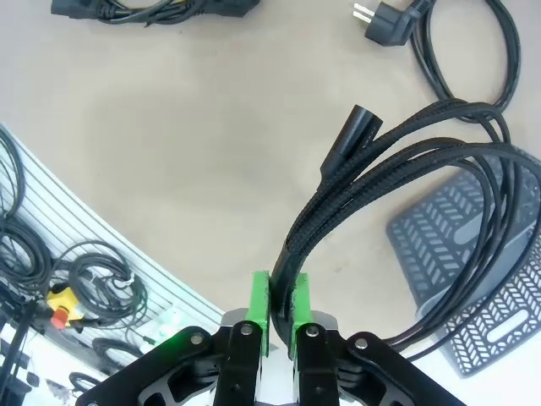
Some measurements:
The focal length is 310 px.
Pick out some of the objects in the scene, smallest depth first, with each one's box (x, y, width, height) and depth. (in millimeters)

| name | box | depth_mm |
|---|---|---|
| coiled black cable | [98, 0, 107, 25] | 194 |
| black power cord | [353, 0, 168, 112] | 201 |
| coiled black cable | [411, 0, 110, 123] | 232 |
| gray plastic basket | [387, 171, 154, 205] | 279 |
| black power cord | [0, 128, 26, 90] | 418 |
| black power cord | [0, 217, 52, 85] | 505 |
| coiled black cable | [52, 240, 96, 89] | 566 |
| black power cord | [92, 338, 51, 32] | 705 |
| black power cord | [68, 372, 33, 20] | 779 |

